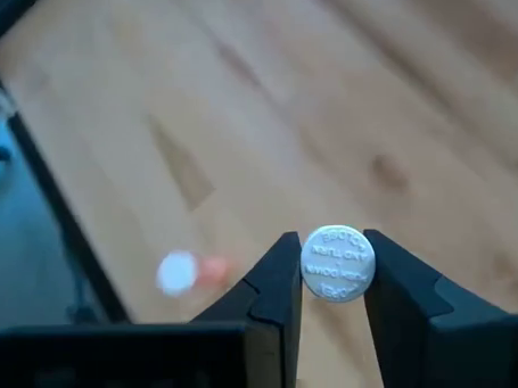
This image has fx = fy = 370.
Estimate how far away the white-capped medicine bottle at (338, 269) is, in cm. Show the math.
Real size ≈ 1.9 cm
Edge pixels: (338, 225), (338, 302)
Apparent size = 302 - 225 = 77 px
Depth = focal length * real size / apparent size = 370 * 1.9 / 77 = 9.1 cm
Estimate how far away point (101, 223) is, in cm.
35.4
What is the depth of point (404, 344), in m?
0.070
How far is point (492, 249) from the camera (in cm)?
26.0
